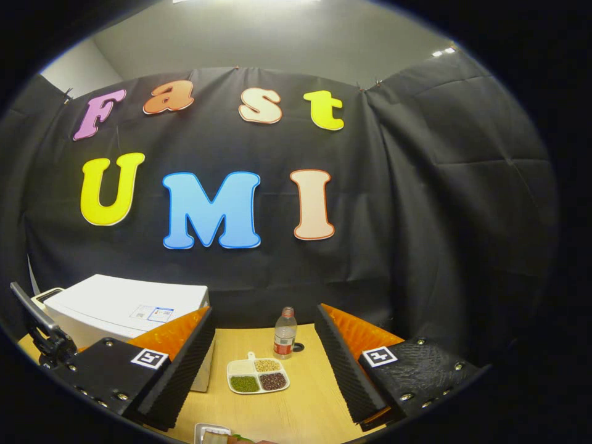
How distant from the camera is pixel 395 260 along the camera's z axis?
2.550 ft

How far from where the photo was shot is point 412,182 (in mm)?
712

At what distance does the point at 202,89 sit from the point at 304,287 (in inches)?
40.93

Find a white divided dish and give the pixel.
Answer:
(258, 376)

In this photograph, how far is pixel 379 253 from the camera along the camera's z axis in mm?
797

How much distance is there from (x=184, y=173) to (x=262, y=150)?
0.30m

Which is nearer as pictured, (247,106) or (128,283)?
(128,283)

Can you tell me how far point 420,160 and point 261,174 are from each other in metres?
0.66

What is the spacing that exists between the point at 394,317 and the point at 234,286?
2.423 feet

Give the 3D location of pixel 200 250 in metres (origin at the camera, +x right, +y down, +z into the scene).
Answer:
(-0.324, 0.113, 0.612)

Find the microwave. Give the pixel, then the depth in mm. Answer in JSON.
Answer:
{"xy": [126, 305], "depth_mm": 285}

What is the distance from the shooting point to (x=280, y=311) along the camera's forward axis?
693mm

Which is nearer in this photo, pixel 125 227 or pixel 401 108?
pixel 125 227

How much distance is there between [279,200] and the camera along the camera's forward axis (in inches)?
27.67

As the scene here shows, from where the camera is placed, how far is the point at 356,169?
2.635 feet

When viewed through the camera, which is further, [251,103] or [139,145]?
[251,103]

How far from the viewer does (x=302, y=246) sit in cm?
72.5

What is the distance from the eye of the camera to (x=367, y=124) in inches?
32.41

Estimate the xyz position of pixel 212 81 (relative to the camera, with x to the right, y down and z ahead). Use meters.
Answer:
(-0.333, -0.726, 0.609)
